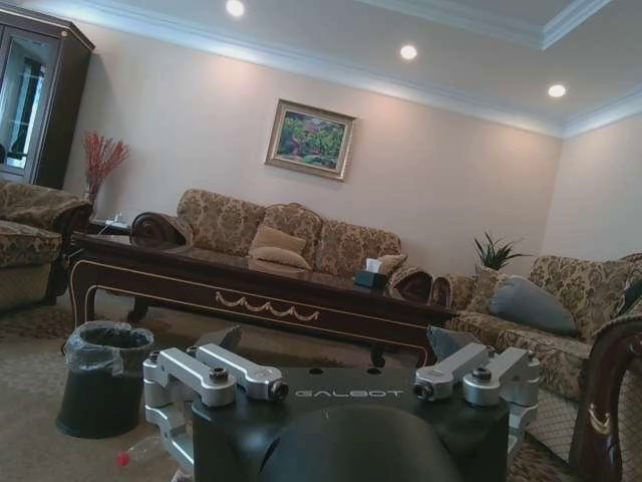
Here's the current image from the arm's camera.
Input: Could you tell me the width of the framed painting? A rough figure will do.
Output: 79 cm
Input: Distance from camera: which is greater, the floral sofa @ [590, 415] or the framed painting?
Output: The framed painting
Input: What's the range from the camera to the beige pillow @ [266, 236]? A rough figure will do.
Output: 348 cm
